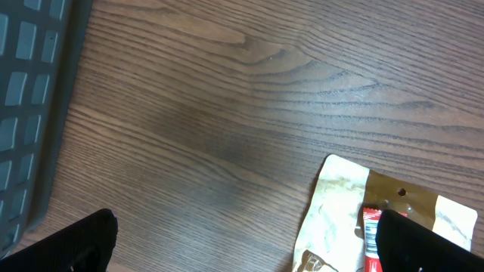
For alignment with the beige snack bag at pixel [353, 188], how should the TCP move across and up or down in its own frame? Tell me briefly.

Move 10.9 cm right and 8.0 cm down.

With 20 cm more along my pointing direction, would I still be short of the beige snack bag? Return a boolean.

false

